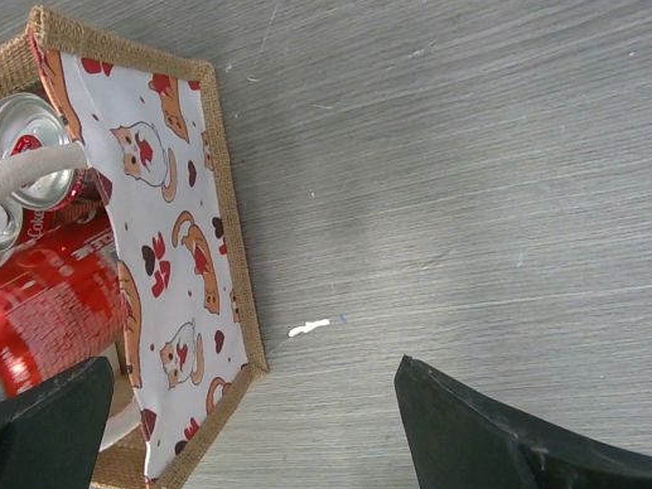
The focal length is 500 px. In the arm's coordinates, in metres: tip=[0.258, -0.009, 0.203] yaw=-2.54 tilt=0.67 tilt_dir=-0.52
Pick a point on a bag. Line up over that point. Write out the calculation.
Bag: pixel (138, 106)
Going straight down, the gripper lands at: (351, 257)
Gap right in the picture ≈ -0.096 m
Gap up in the picture ≈ 0.086 m
Picture right, in the arm's axes = (cos(yaw), sin(yaw)) = (cos(-2.54), sin(-2.54)) = (-0.824, -0.566)
Picture up, in the arm's axes = (-sin(yaw), cos(yaw)) = (0.566, -0.824)
Move = gap right × picture right + gap up × picture up = -0.096 × (-0.824, -0.566) + 0.086 × (0.566, -0.824) = (0.128, -0.017) m
Goal = tip + move = (0.258, -0.009) + (0.128, -0.017) = (0.386, -0.026) m
Distance to move = √(0.128² + (-0.017)²) = 0.129 m
Lined up before moving (within 0.02 m)? 0.129 ≥ 0.02, so no
